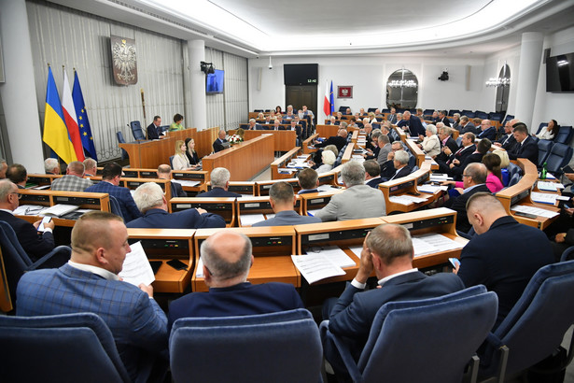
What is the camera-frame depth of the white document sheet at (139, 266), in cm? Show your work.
Edge pixels: (130, 245), (148, 285)
Actual size across the line of sight: about 27.7 cm
Size in the image = sqrt((148 - 130)^2 + (285 - 245)^2) = 44 px
Focal length: about 380 px
Depth = focal length * actual size / size in the image = 380 * 27.7 / 44 = 239.2 cm
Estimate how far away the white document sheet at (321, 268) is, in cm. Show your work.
Edge pixels: (291, 256), (345, 273)
Actual size across the line of sight: about 37.4 cm
Size in the image = sqrt((345 - 291)^2 + (273 - 256)^2) = 57 px
Depth = focal length * actual size / size in the image = 380 * 37.4 / 57 = 249.3 cm
